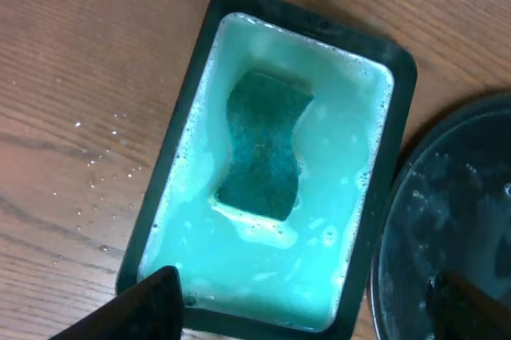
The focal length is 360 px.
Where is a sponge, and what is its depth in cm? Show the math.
Position in the image: (268, 101)
Opposite edges: (249, 221), (274, 76)
Span in the image = sqrt((274 - 249)^2 + (221 - 76)^2) = 147 px
Real span: about 12.4 cm
Depth = focal length * real span / span in the image = 360 * 12.4 / 147 = 30.4 cm
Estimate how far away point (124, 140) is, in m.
0.30
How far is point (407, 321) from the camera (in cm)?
33.9
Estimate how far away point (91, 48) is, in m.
0.30
